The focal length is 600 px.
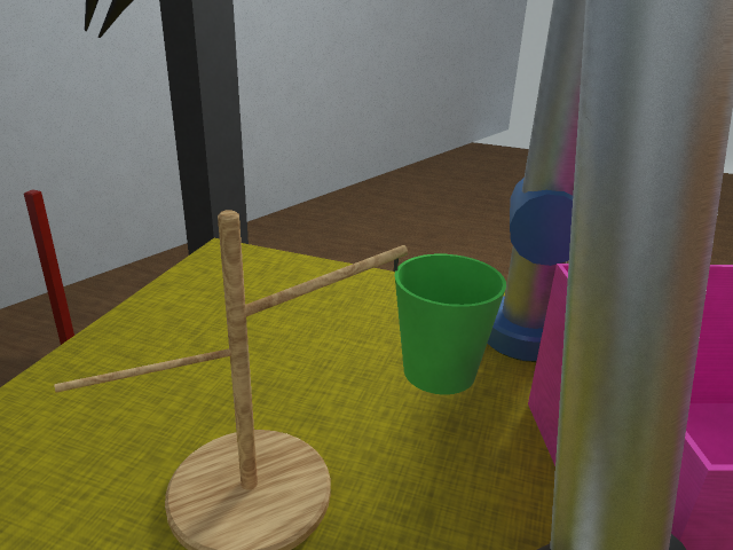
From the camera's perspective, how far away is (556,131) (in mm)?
609

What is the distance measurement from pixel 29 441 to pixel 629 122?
58.7 cm

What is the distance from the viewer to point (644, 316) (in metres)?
0.241

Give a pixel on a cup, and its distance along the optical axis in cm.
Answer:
(446, 329), 46.1 cm

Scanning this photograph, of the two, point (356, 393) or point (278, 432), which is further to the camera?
point (356, 393)

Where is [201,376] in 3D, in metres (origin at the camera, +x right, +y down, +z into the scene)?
(-0.185, 0.113, 0.669)

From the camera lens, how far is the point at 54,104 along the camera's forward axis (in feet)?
7.913

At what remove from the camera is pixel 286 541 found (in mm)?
469

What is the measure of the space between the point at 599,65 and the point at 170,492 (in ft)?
1.510

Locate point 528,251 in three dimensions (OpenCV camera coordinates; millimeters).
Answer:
(179, -26, 658)

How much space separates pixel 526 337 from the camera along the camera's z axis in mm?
700

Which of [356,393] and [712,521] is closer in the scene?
[712,521]

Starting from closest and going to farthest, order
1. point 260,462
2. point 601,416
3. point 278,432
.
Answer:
point 601,416, point 260,462, point 278,432

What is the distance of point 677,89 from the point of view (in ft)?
0.697

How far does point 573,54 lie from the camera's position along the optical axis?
574 millimetres

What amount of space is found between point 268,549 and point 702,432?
448mm

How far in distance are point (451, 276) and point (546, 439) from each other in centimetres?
19.9

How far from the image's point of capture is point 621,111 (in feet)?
0.733
